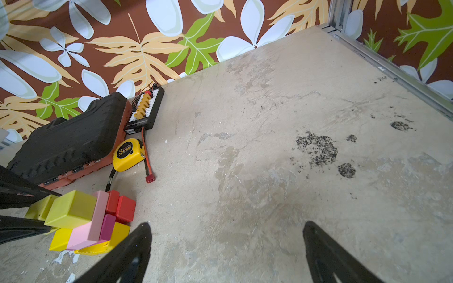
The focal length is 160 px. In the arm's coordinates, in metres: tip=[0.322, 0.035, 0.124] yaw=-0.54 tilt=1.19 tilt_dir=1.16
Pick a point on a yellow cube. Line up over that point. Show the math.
Yellow cube: at (71, 211)
Spot straight below the gripper: (256, 255)
Error right in the picture ~ -0.190 m
Error up in the picture ~ 0.037 m
Picture right, in the arm's axes = (cos(yaw), sin(yaw)) = (cos(-0.54), sin(-0.54)) = (0.858, -0.514)
Picture up, in the arm's axes = (-sin(yaw), cos(yaw)) = (0.514, 0.858)
Move = error right * picture right + error up * picture up = -0.190 * (0.858, -0.514) + 0.037 * (0.514, 0.858) = (-0.144, 0.129) m
New position = tip + move = (0.322, 0.035) + (-0.144, 0.129) = (0.178, 0.164) m
Length of the move = sqrt((-0.144)**2 + 0.129**2) = 0.193 m
Lined up to begin with (within 0.02 m)? 0.193 >= 0.02, so no
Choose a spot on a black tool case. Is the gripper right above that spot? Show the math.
Black tool case: at (68, 143)
Spot straight below the gripper: (256, 255)
Error right in the picture ~ -0.353 m
Error up in the picture ~ 0.186 m
Picture right, in the arm's axes = (cos(yaw), sin(yaw)) = (cos(-0.54), sin(-0.54)) = (0.858, -0.514)
Picture up, in the arm's axes = (-sin(yaw), cos(yaw)) = (0.514, 0.858)
Move = error right * picture right + error up * picture up = -0.353 * (0.858, -0.514) + 0.186 * (0.514, 0.858) = (-0.207, 0.341) m
New position = tip + move = (0.322, 0.035) + (-0.207, 0.341) = (0.115, 0.376) m
Length of the move = sqrt((-0.207)**2 + 0.341**2) = 0.399 m
Lined up (within 0.02 m)? 0.399 >= 0.02, so no
